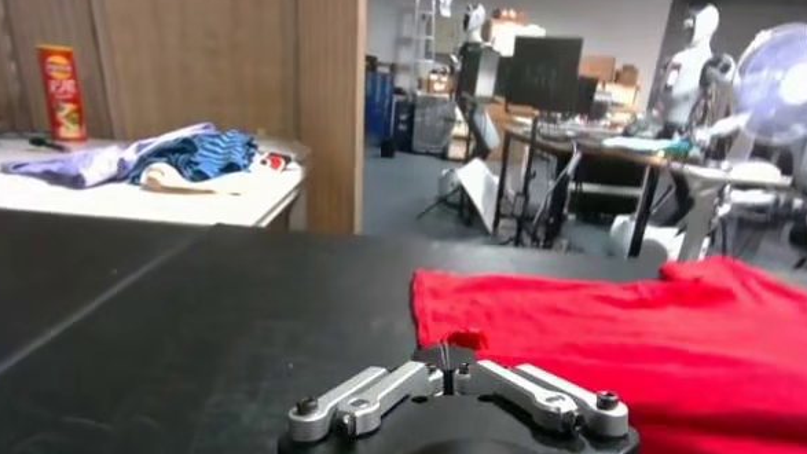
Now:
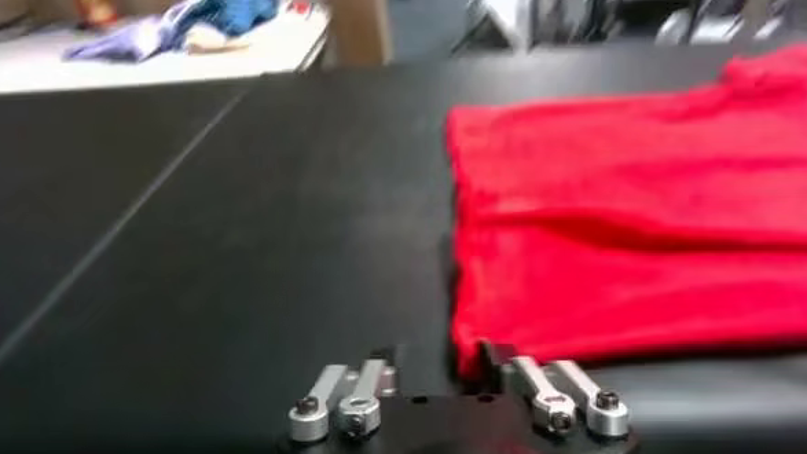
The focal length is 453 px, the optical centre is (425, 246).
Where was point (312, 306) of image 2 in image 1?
out of view
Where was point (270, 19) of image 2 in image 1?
[240, 169]
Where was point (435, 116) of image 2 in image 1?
[398, 312]
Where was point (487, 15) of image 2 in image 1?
[459, 186]
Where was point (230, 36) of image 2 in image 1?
[193, 179]
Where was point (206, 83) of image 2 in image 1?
[147, 225]
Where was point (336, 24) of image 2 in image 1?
[308, 182]
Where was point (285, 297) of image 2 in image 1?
out of view
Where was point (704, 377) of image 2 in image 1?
out of view
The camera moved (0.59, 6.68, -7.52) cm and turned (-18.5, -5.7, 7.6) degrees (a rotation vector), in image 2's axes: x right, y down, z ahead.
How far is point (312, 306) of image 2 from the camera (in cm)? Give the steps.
In image 1: out of view, so can't triangulate
Depth ~ 27.6 cm
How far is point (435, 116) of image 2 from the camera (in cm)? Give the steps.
In image 1: (398, 312)
Lens distortion: small
With the camera's turn undone = (398, 312) rotated by (18.5, 5.7, -7.6) degrees = (443, 165)
Parallax in y = 165 - 116 = 49 px
Pixels from centre = 165 - 246 = -81 px
Depth = (focal length * move down - pixels from centre * move ahead) / parallax = (453 * 6.68 - (-81) * (-7.52)) / 49 = (3026.04 - 609.12) / 49 = 2416.92 / 49 = 49.3 cm
